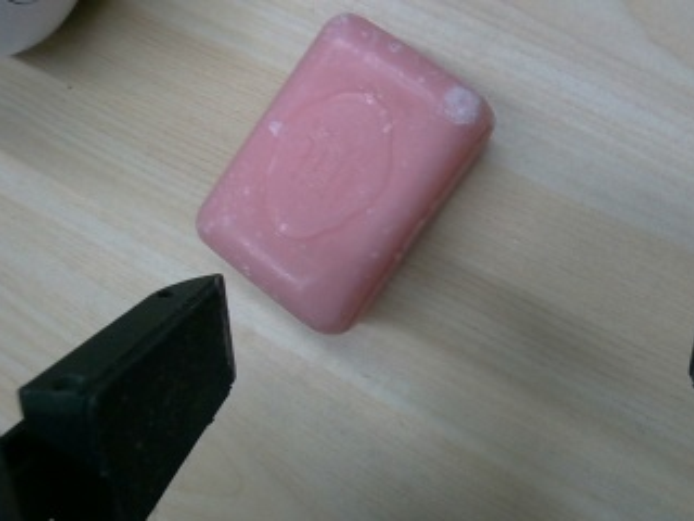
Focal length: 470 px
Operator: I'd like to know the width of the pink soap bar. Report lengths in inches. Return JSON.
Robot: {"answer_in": 2.1}
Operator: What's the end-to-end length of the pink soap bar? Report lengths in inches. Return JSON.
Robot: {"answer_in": 3.0}
